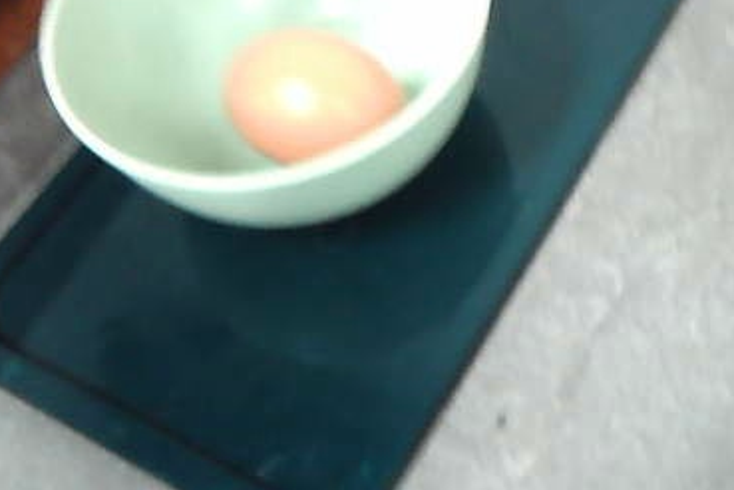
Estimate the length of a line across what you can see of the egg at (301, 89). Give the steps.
Physical size ≈ 4.9 cm
Opposite edges: (231, 119), (374, 60)
Apparent size = √((374 − 231)² + (119 − 60)²) = 155 px
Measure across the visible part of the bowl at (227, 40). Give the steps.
Physical size ≈ 13.0 cm
Opposite edges: (40, 40), (482, 40)
Apparent size = 482 − 40 = 442 px
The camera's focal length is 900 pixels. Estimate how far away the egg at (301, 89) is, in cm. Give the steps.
Distance from the camera = focal length × physical size / apparent size = 900 × 4.9 / 155 = 28.5 cm
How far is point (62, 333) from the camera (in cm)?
29.1
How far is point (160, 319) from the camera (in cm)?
29.0
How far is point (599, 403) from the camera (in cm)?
26.7
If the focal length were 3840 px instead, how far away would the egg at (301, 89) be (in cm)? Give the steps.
Distance from the camera = focal length × physical size / apparent size = 3840 × 4.9 / 155 = 121.4 cm
